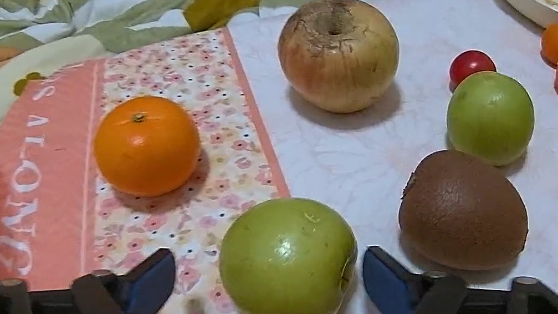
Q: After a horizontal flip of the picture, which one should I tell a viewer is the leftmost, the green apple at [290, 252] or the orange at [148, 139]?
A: the green apple
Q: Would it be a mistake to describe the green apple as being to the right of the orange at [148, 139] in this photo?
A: no
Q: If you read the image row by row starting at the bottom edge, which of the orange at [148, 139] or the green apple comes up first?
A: the green apple
